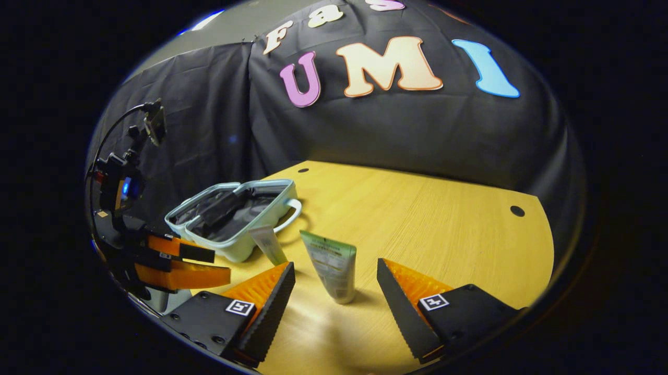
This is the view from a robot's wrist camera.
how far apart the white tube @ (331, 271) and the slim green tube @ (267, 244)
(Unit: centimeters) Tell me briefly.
I'd say 11.4 centimetres.
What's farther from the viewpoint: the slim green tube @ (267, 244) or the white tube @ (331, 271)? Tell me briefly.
It would be the slim green tube.
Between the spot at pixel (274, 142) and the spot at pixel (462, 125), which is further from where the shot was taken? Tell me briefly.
Probably the spot at pixel (274, 142).
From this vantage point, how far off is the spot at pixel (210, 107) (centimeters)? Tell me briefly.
Close to 75.2 centimetres.
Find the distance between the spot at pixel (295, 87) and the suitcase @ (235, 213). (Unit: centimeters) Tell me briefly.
That's roughly 70.7 centimetres.
